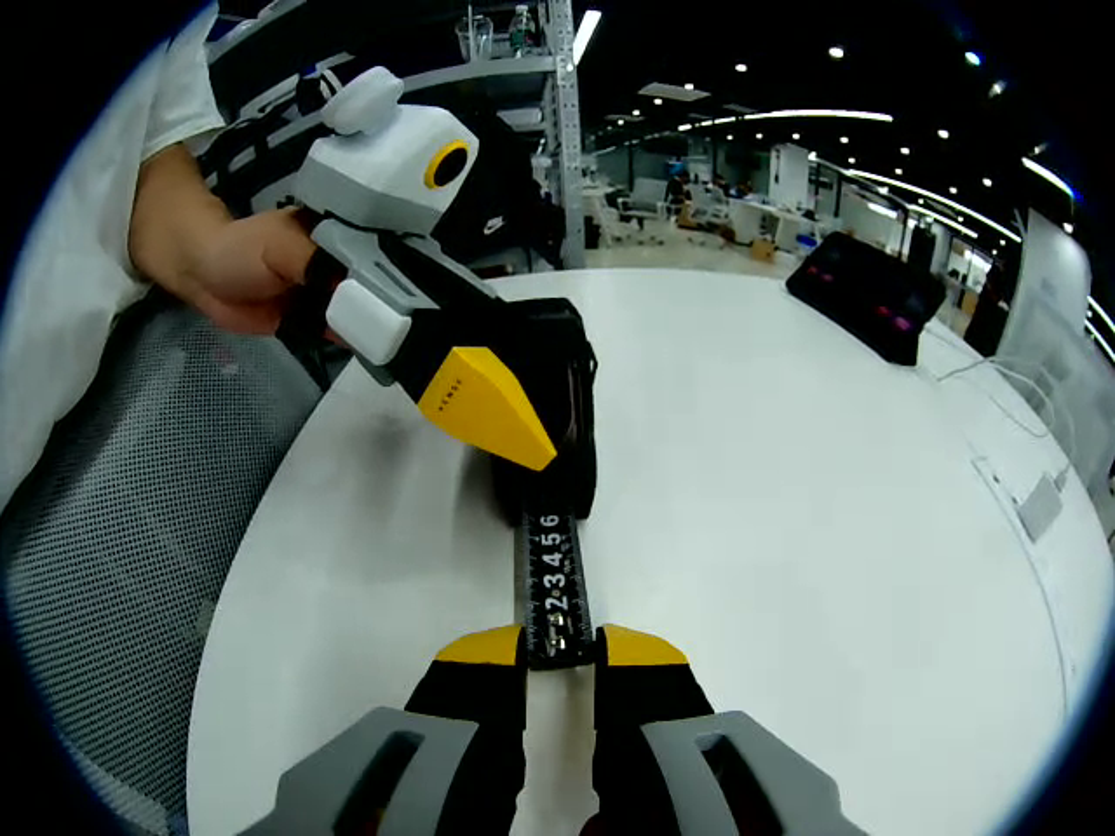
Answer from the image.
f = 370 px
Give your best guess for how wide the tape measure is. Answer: Approx. 2.2 cm.
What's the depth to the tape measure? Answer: Approx. 12.1 cm.
